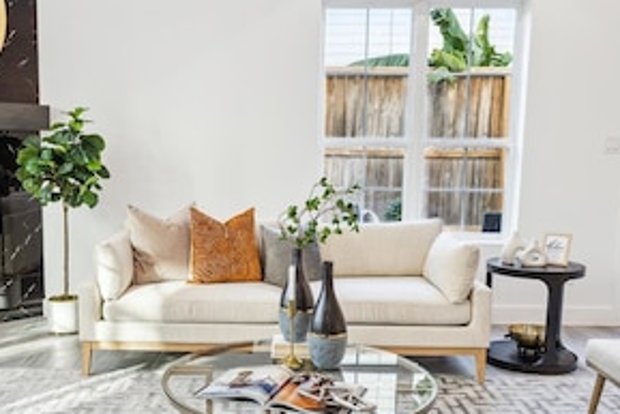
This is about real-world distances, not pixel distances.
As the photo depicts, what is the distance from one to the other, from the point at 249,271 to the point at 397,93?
1823 mm

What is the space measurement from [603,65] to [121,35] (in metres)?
3.16

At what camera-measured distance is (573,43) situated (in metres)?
5.02

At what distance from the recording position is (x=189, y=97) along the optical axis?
5.00m

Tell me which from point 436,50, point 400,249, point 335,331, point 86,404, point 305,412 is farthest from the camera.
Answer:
point 436,50

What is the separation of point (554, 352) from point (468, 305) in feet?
2.04

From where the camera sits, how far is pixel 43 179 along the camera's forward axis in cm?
447

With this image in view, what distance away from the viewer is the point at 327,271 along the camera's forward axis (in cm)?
246

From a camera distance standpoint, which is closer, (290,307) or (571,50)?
(290,307)

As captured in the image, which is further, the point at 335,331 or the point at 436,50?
the point at 436,50

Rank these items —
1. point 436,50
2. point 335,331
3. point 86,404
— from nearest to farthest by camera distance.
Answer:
point 335,331
point 86,404
point 436,50

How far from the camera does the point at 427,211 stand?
5.29 m

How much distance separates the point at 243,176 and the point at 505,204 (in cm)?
182

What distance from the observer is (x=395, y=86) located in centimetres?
519

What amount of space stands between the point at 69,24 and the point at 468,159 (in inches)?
112

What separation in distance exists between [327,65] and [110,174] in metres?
1.65

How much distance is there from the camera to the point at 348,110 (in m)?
5.19

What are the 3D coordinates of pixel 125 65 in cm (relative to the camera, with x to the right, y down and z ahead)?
(-124, -94, 497)

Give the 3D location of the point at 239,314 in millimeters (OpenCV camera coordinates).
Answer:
(-370, 558, 3770)

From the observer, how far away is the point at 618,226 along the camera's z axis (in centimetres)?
509

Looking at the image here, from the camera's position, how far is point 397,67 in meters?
5.17

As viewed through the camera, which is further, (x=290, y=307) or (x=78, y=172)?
(x=78, y=172)

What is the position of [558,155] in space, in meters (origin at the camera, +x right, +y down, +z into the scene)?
(1.64, -0.33, 5.05)
